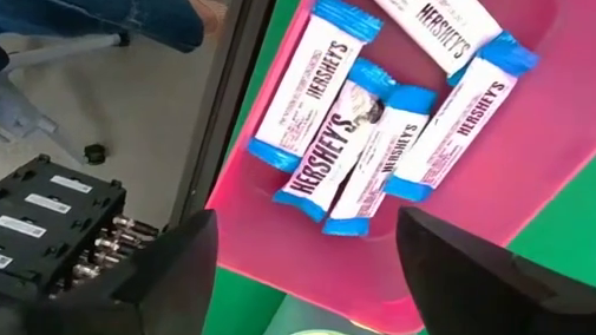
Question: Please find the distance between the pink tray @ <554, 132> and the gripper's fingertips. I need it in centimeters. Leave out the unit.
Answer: 13

